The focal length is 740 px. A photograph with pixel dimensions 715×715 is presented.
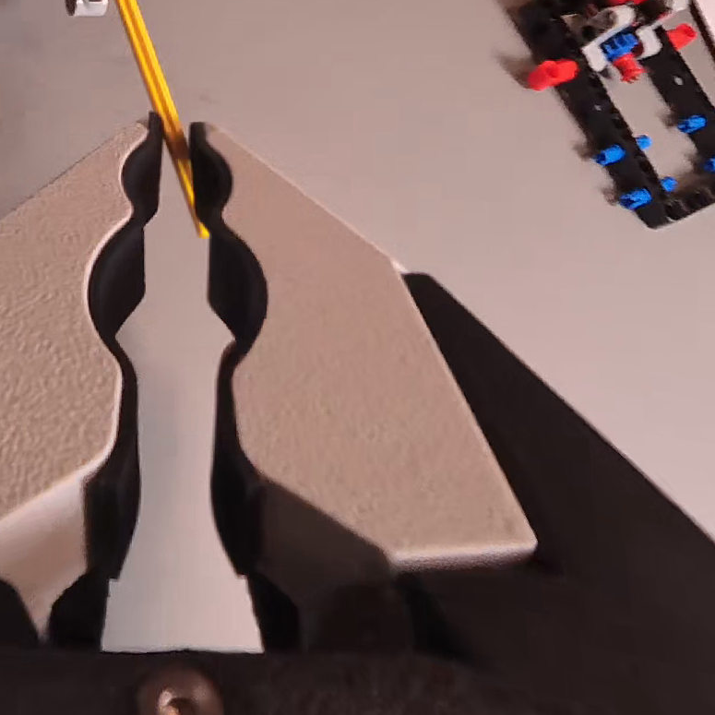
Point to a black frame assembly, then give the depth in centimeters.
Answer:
(630,95), 28.5 centimeters

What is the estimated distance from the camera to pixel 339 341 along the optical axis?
88 mm

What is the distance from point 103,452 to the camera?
0.07 meters

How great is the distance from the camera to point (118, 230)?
95 mm

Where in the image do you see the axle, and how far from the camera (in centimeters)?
(141, 56), 13.7 centimeters

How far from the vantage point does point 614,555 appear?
7.5cm

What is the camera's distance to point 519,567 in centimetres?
7.3

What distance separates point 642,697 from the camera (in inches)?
2.63

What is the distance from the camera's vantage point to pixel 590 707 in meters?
0.07
